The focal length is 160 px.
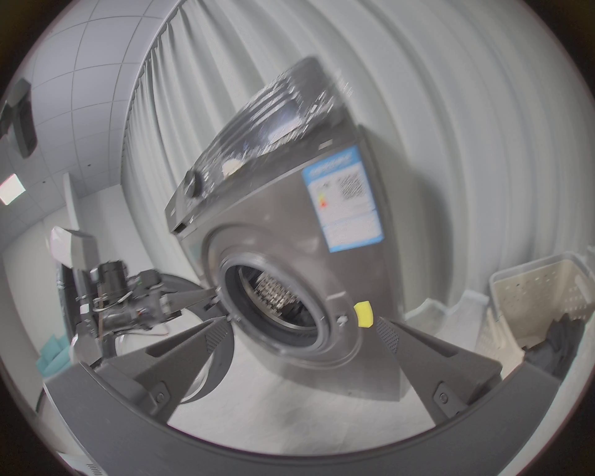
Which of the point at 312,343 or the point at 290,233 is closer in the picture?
the point at 290,233

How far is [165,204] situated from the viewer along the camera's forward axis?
4.243 ft

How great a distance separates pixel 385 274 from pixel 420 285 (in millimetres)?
621

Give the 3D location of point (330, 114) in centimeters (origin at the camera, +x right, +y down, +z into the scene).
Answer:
(3.3, -12.6, 13.8)

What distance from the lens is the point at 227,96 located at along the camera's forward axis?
66.8 cm

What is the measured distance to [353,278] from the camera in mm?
217

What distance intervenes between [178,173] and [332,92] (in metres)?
1.298

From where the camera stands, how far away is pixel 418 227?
1.743 feet

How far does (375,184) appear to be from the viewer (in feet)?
0.533

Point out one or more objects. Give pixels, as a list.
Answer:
- dark garment (556,347)

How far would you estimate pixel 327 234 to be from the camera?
0.207m

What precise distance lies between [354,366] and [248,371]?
2.207 feet

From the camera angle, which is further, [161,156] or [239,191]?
[161,156]

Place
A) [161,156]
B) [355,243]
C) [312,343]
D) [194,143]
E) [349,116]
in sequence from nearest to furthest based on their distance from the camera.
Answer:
[349,116]
[355,243]
[312,343]
[194,143]
[161,156]

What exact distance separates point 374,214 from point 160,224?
228.0 centimetres

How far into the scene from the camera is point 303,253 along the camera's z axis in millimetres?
241

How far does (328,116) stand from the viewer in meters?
0.139

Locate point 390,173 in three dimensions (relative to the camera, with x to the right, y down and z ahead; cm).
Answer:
(31.3, -21.8, 47.5)
